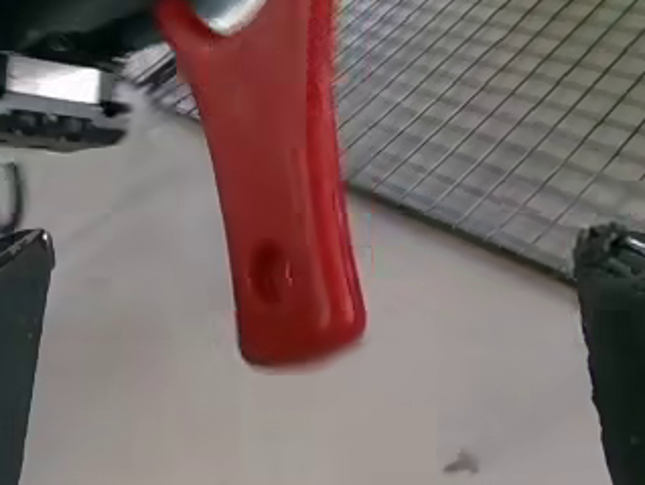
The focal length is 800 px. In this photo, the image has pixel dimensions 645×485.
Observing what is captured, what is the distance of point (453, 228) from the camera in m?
0.268

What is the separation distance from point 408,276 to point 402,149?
0.060m

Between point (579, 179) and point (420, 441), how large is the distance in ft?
0.336

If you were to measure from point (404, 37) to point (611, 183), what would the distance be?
0.418 feet

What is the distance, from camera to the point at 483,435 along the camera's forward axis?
22.1 centimetres

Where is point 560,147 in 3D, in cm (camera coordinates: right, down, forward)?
(8.0, -3.3, 27.9)

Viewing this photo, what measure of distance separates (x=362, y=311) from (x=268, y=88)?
3.1cm

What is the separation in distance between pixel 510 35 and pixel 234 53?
0.245 m

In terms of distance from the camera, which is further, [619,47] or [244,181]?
[619,47]

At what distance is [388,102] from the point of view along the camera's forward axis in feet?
1.064

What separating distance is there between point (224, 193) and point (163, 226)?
0.718ft

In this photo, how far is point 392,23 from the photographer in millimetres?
364

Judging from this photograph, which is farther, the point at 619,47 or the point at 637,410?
the point at 619,47

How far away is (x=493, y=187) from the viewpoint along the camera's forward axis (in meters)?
0.275

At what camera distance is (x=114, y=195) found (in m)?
0.343

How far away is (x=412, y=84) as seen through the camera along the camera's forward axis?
328mm

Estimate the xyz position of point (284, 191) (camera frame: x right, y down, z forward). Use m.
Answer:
(-0.005, -0.006, 0.098)

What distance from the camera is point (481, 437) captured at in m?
0.220

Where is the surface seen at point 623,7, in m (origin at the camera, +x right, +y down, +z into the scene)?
(0.116, -0.092, 0.319)

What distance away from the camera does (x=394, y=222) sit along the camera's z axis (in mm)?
281
